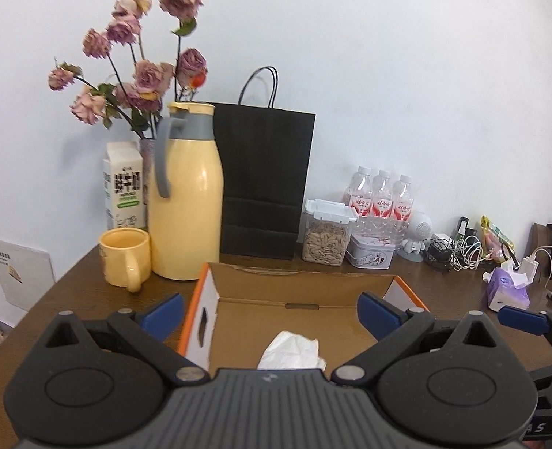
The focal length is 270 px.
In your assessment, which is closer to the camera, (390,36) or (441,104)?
(390,36)

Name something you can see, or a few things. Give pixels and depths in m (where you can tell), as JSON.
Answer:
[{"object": "plain pale wall", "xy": [383, 74], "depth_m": 0.601}, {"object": "white sheet", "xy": [21, 272]}]

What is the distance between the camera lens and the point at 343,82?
1.993ft

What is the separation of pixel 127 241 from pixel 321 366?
1.309 feet

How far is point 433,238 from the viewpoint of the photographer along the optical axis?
0.715 m

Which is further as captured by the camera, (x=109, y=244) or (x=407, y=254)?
(x=407, y=254)

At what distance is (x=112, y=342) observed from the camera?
79mm

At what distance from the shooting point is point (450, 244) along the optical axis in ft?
2.286

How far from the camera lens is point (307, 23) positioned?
1.806 ft

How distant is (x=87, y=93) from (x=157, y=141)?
0.700 ft

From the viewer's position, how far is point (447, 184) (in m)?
0.707

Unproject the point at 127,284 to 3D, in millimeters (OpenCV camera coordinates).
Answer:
(-232, 94, 376)

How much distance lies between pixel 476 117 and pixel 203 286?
0.892 meters

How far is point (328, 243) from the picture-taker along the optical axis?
1.961ft

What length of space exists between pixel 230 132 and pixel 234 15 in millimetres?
332

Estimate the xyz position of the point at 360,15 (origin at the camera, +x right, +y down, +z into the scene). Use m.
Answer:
(0.229, -0.555, 0.543)

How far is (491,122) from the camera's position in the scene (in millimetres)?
645

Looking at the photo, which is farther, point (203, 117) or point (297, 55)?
point (297, 55)
